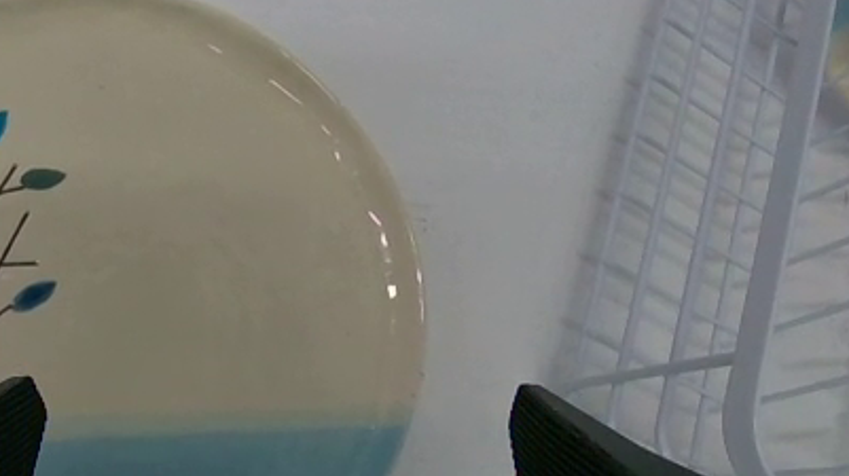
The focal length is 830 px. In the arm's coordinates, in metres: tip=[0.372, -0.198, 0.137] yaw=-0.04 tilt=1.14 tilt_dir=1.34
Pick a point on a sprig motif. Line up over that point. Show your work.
Sprig motif: at (34, 297)
Spot straight below the gripper: (134, 431)
Error right in the picture ≈ -0.034 m
Error up in the picture ≈ 0.039 m
Picture right, in the arm's axes = (cos(yaw), sin(yaw)) = (cos(-0.04), sin(-0.04)) = (0.999, -0.040)
Picture up, in the arm's axes = (-sin(yaw), cos(yaw)) = (0.040, 0.999)
Move = error right × picture right + error up × picture up = -0.034 × (0.999, -0.040) + 0.039 × (0.040, 0.999) = (-0.032, 0.040) m
New position = tip + move = (0.372, -0.198) + (-0.032, 0.040) = (0.340, -0.158) m
Distance to move = √((-0.032)² + 0.040²) = 0.051 m
Lined up to begin with (within 0.02 m)? 0.051 ≥ 0.02, so no
